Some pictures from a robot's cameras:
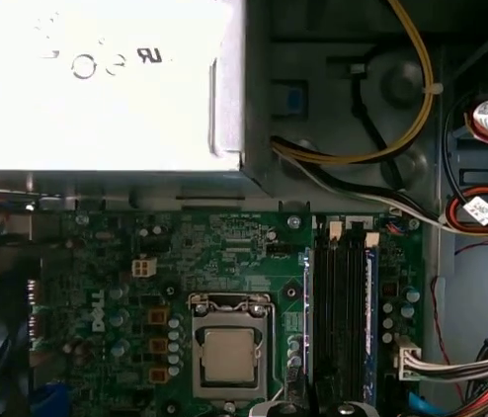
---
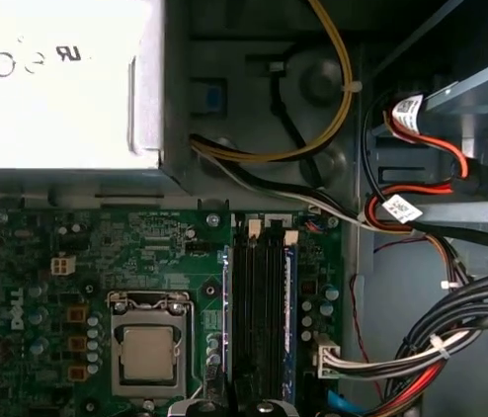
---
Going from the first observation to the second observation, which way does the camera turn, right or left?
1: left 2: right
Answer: 2
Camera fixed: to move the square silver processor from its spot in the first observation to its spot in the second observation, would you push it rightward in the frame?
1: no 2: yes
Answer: 1
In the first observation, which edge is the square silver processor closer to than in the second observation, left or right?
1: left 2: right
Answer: 2
